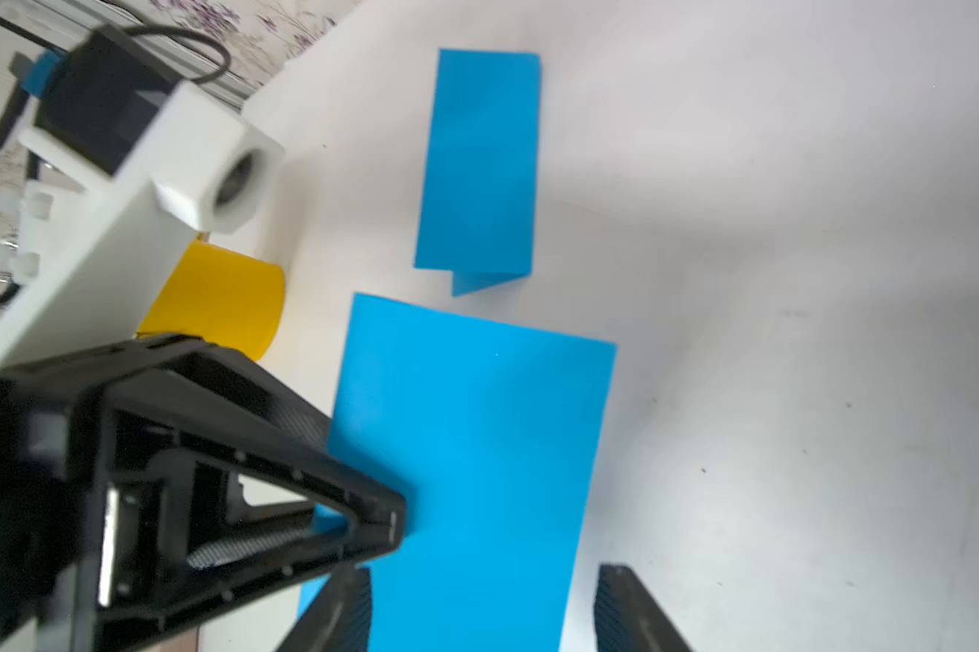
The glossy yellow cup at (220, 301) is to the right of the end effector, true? no
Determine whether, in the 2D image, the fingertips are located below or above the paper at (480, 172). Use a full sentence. The fingertips appear below the paper at (480, 172) in the 2D image.
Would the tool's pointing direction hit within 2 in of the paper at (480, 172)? yes
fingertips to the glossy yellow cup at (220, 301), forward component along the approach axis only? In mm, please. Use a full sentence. Ignoring sideways offset, the glossy yellow cup at (220, 301) is ahead of the fingertips along the approach axis by 311 mm.
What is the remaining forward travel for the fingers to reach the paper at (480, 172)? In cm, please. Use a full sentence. Depth-wise, along the approach, the paper at (480, 172) lies in front of the fingers by 20.3 cm.
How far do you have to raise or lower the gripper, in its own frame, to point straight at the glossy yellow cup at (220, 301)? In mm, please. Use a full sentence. The TCP, moving up or down in gripper coordinates to center on the glossy yellow cup at (220, 301), needs to go 93 mm down.
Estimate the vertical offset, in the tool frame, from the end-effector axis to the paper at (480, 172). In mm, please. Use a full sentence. The TCP, moving up or down in the gripper's frame to center on the paper at (480, 172), needs to go 31 mm up.
